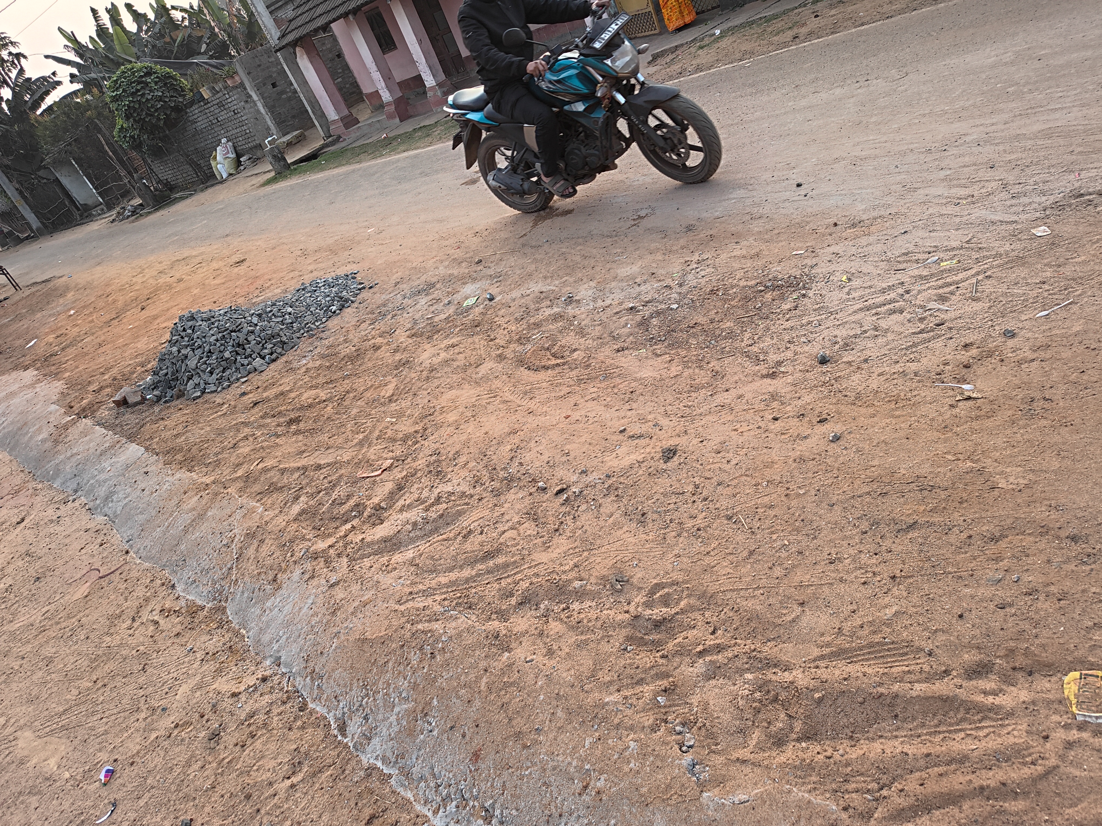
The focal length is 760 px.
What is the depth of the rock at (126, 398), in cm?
522.0
